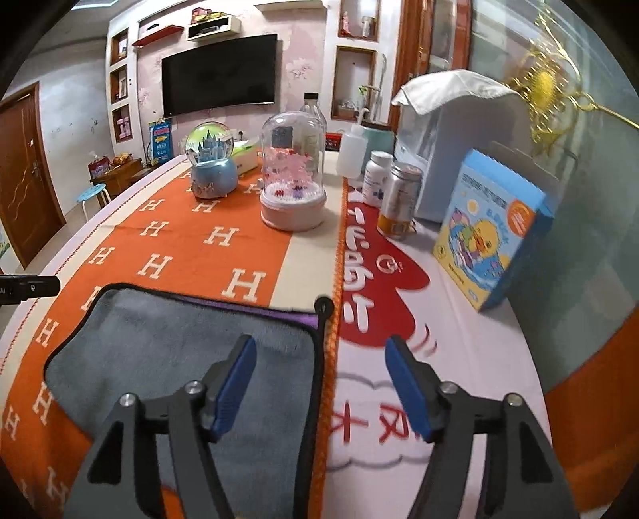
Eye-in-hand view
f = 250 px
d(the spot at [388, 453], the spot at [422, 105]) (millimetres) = 418
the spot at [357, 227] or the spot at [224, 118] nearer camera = spot at [357, 227]
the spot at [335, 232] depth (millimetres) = 371
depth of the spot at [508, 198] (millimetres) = 198
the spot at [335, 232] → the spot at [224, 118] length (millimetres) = 2039
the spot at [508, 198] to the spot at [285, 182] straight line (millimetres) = 308
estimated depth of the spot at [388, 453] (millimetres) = 153
